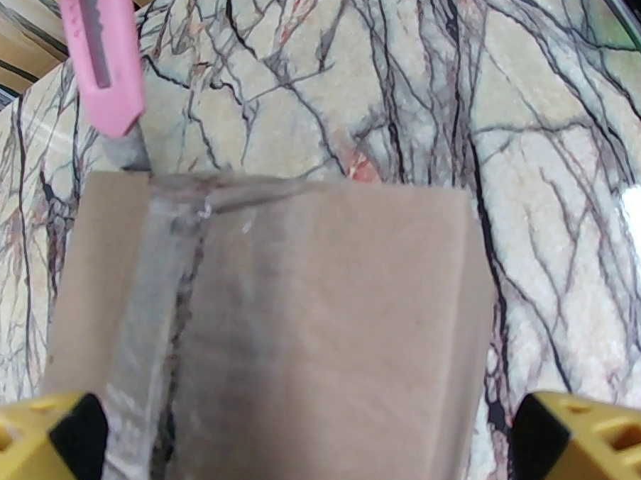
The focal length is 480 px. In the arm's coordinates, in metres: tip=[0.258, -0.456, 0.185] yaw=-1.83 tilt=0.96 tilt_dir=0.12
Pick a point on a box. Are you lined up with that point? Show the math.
Box: pixel (324, 303)
Going straight down, the gripper lands at: (302, 407)
Error right in the picture ≈ 0.006 m
Error up in the picture ≈ 0.023 m
Picture right, in the arm's axes = (cos(yaw), sin(yaw)) = (cos(-1.83), sin(-1.83)) = (-0.256, -0.967)
Picture up, in the arm's axes = (-sin(yaw), cos(yaw)) = (0.967, -0.256)
Move = error right × picture right + error up × picture up = 0.006 × (-0.256, -0.967) + 0.023 × (0.967, -0.256) = (0.021, -0.012) m
New position = tip + move = (0.258, -0.456) + (0.021, -0.012) = (0.279, -0.468) m
Length of the move = √(0.021² + (-0.012)²) = 0.024 m
Lined up (within 0.02 m)? 0.024 ≥ 0.02, so no
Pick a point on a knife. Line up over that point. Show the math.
Knife: pixel (103, 48)
Going straight down, the gripper lands at: (302, 407)
Error right in the picture ≈ -0.049 m
Error up in the picture ≈ 0.095 m
Picture right, in the arm's axes = (cos(yaw), sin(yaw)) = (cos(-1.83), sin(-1.83)) = (-0.256, -0.967)
Picture up, in the arm's axes = (-sin(yaw), cos(yaw)) = (0.967, -0.256)
Move = error right × picture right + error up × picture up = -0.049 × (-0.256, -0.967) + 0.095 × (0.967, -0.256) = (0.104, 0.023) m
New position = tip + move = (0.258, -0.456) + (0.104, 0.023) = (0.362, -0.433) m
Length of the move = √(0.104² + 0.023²) = 0.107 m
Lined up before moving (within 0.02 m)? 0.107 ≥ 0.02, so no
